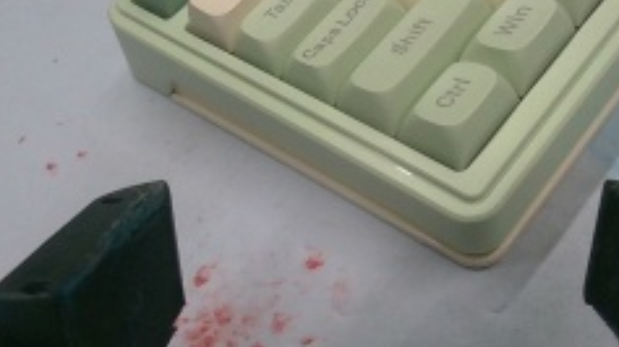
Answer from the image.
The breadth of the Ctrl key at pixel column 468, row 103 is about 2 centimeters.
